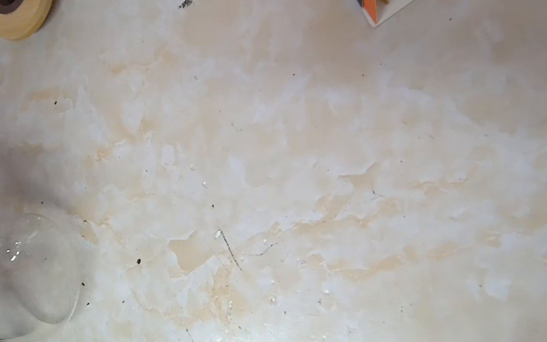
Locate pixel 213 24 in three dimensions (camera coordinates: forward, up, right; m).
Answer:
(0.322, 0.109, -0.050)

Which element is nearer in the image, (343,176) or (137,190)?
(343,176)

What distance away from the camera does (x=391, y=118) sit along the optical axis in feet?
0.90

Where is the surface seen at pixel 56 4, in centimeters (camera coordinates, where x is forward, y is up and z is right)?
(38.4, 15.3, -21.6)

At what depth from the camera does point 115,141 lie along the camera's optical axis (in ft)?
1.15

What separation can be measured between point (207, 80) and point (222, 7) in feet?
0.17

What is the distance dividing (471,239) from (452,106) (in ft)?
0.26

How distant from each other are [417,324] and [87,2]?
0.38 metres

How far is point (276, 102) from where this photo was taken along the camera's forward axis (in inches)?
11.82

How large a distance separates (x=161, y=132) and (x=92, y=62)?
103mm

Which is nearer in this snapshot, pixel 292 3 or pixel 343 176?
pixel 343 176

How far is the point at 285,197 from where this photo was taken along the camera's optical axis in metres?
0.29

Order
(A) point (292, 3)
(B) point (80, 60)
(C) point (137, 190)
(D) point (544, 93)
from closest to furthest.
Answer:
(D) point (544, 93)
(A) point (292, 3)
(C) point (137, 190)
(B) point (80, 60)

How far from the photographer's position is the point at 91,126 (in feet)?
1.18

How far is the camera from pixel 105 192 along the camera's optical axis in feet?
1.15

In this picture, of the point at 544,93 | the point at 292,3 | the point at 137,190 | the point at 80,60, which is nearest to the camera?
the point at 544,93

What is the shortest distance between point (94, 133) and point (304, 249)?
222 millimetres

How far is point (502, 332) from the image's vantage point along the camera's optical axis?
24.4 centimetres

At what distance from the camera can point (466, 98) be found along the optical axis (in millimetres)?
260

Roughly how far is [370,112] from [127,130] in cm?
20.7

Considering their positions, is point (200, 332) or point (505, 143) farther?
point (200, 332)

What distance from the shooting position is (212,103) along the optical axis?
319 millimetres

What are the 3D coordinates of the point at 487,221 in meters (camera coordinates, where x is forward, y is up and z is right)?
(0.251, -0.030, 0.128)
